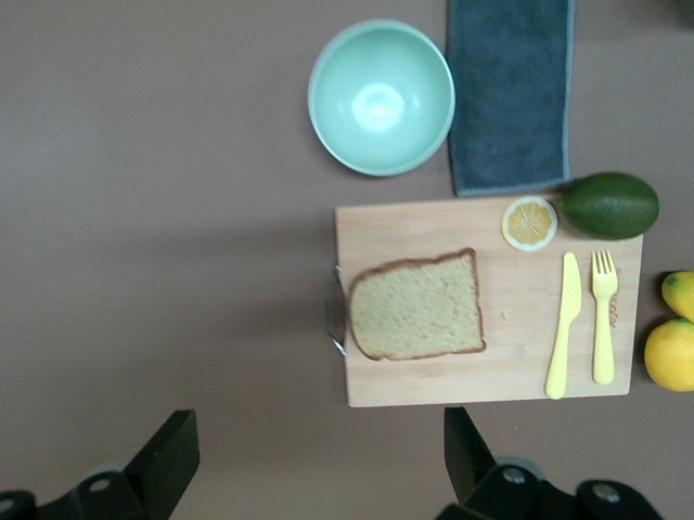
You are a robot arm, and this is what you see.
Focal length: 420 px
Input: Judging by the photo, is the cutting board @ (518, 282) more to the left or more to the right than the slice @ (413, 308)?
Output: right
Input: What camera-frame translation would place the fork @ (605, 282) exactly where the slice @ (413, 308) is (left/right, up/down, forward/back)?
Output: 21.0 cm to the left, 2.8 cm down, 0.2 cm forward
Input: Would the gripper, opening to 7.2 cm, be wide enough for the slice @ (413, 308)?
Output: no
